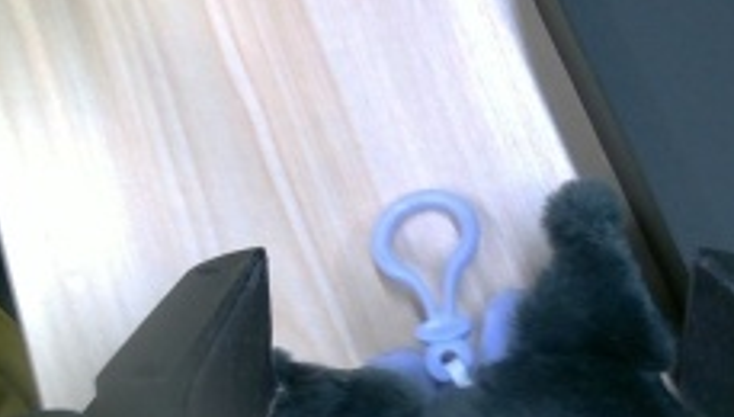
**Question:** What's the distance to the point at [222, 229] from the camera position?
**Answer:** 19.6 centimeters

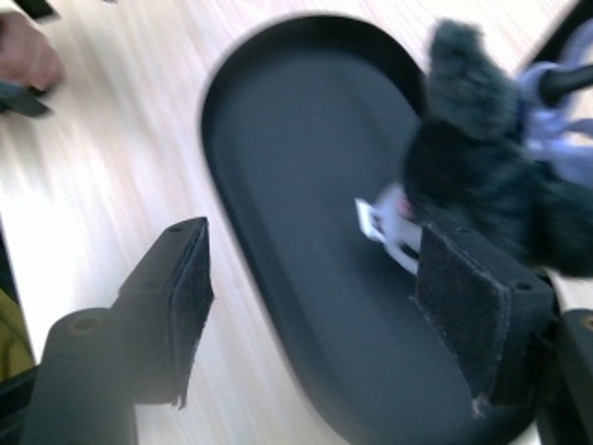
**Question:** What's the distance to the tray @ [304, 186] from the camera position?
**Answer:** 28.2 centimeters

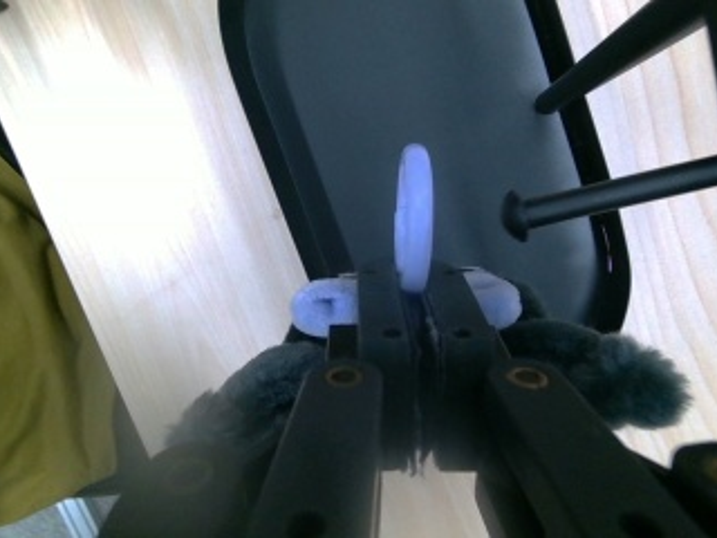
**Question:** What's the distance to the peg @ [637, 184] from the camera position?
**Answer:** 8.3 centimeters

